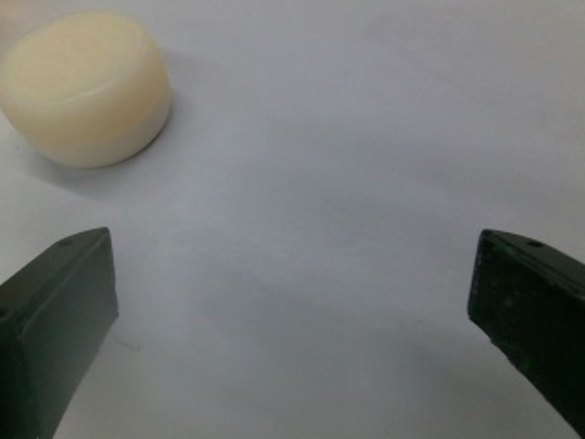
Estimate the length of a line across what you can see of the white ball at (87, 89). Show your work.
Real size ~ 6.2 cm
Opposite edges: (14, 126), (160, 54)
Size in the image = sqrt((160 - 14)**2 + (126 - 54)**2) = 163 px
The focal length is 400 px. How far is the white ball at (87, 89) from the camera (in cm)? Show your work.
Distance = focal length * real size / size in the image = 400 * 6.2 / 163 = 15.2 cm
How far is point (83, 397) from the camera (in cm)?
12.5
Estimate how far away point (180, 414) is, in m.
0.120
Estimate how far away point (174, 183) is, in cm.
16.3
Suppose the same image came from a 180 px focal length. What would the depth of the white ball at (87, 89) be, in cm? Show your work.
Distance = focal length * real size / size in the image = 180 * 6.2 / 163 = 6.8 cm
